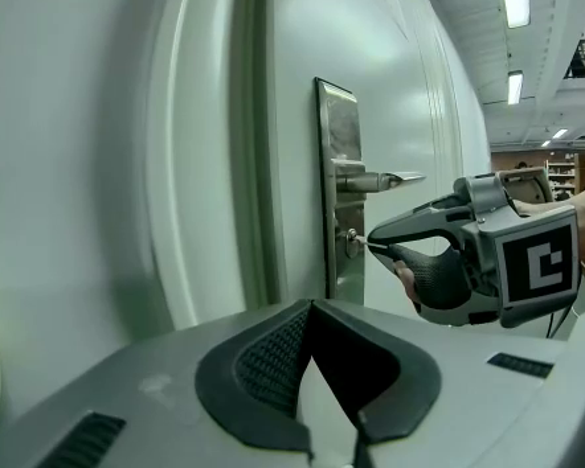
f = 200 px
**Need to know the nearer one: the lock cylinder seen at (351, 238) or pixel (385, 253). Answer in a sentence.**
Between pixel (385, 253) and the lock cylinder seen at (351, 238), the nearer to the camera turns out to be pixel (385, 253).

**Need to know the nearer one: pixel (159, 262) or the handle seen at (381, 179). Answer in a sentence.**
Between the handle seen at (381, 179) and pixel (159, 262), the nearer to the camera turns out to be pixel (159, 262).

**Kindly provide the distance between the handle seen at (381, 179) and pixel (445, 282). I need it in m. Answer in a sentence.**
The real-world distance between the handle seen at (381, 179) and pixel (445, 282) is approximately 0.118 m.

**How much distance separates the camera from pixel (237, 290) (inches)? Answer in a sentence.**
Looking through the camera, pixel (237, 290) is about 7.6 in away.

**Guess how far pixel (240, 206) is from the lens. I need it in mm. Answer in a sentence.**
Along the camera's viewing axis, pixel (240, 206) is 179 mm out.

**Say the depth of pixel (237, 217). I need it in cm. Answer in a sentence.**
Measured from the camera, pixel (237, 217) is 18.0 cm away.

